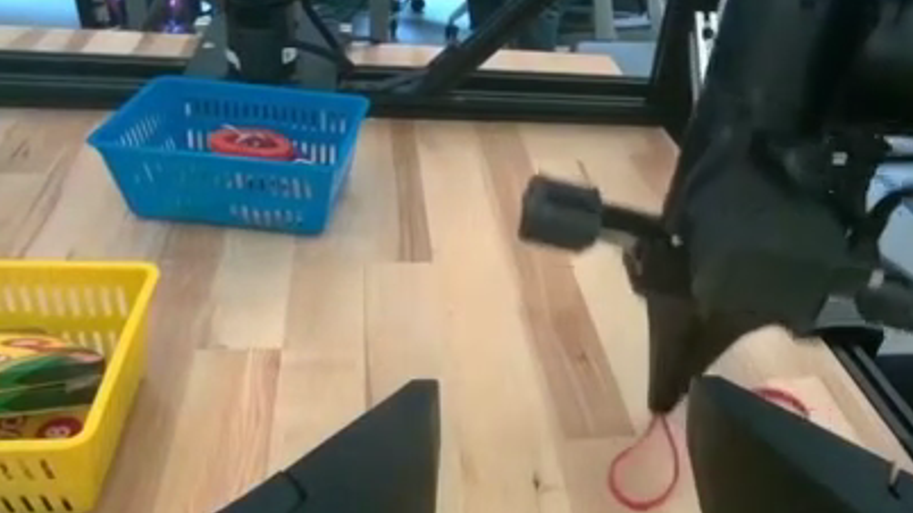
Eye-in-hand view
Where would you grab the blue bin at x=180, y=182, its right or left side, to pull it out toward the nearest side edge of the image? Return JSON. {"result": "left"}
Would turning the camera right reduce the error in centring the blue bin at x=180, y=182? Return JSON. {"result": "no"}
